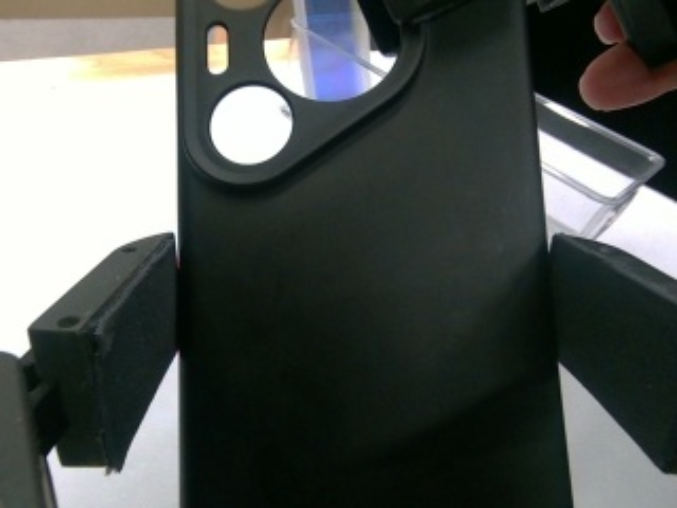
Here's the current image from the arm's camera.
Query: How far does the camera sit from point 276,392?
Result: Maybe 9.2 cm.
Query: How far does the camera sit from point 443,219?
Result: Maybe 9.5 cm.
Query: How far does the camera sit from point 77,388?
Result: Maybe 6.3 cm.
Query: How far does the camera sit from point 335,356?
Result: Maybe 9.2 cm.
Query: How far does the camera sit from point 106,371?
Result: Maybe 6.5 cm.
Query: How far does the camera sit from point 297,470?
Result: Maybe 9.0 cm.
